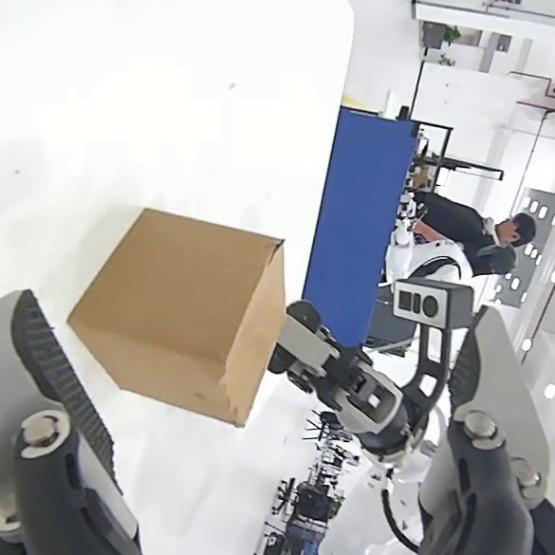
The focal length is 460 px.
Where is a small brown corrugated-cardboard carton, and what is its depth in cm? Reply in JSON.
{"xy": [182, 314], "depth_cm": 21.3}
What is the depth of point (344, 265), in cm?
118.5
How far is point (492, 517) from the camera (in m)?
0.070
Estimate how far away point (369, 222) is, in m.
1.131
